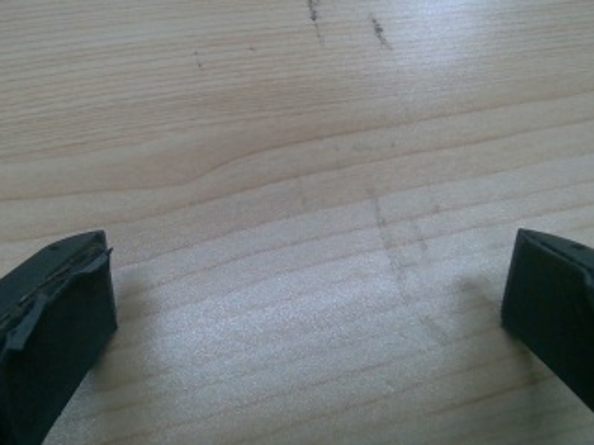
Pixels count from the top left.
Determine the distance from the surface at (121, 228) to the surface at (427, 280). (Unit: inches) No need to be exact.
3 inches
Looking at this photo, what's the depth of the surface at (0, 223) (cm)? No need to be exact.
10 centimeters
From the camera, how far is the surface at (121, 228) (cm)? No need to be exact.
11 centimeters
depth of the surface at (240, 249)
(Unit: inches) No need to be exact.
4 inches
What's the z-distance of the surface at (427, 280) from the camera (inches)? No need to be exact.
4 inches
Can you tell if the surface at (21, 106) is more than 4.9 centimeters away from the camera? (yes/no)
Yes
